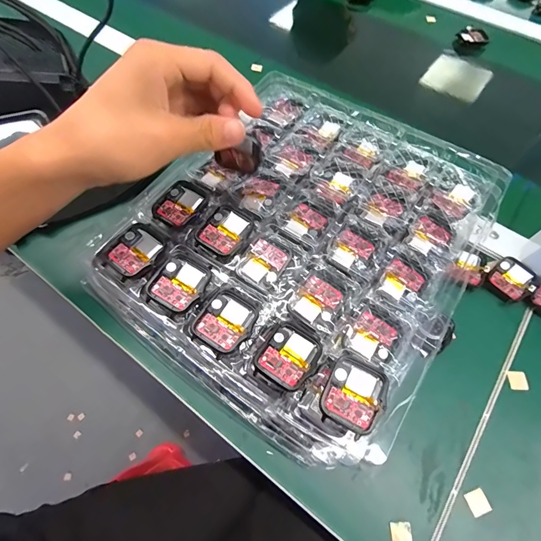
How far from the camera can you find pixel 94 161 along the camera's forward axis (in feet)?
0.69

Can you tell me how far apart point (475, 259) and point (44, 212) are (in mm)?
391

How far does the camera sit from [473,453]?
0.27 m

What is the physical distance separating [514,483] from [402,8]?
3.918 feet

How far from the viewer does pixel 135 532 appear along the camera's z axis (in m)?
0.37

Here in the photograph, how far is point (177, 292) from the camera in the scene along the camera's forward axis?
25.0cm

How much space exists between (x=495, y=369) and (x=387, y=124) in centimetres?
25.6

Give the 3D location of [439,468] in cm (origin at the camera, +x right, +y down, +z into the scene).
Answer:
(13.4, 15.7, 26.2)

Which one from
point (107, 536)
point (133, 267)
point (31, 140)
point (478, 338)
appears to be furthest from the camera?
point (107, 536)

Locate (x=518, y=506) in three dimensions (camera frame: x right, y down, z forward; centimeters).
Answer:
(19.1, 18.1, 25.5)

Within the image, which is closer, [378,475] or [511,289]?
[378,475]

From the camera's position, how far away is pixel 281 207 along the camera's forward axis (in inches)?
11.39

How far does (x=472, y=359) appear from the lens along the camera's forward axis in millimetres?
301

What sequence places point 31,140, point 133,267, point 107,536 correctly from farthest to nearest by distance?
point 107,536, point 133,267, point 31,140

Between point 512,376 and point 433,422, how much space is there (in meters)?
0.09

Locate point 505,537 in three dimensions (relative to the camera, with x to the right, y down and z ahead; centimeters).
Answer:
(17.5, 19.8, 24.5)

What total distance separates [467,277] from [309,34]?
3.366 feet

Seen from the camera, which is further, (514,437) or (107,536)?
(107,536)

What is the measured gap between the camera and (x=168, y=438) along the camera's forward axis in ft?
2.96

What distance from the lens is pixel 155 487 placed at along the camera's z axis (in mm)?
419

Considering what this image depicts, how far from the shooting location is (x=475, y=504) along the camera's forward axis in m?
0.25

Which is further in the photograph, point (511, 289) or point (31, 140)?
point (511, 289)

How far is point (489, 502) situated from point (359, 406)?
5.75 inches
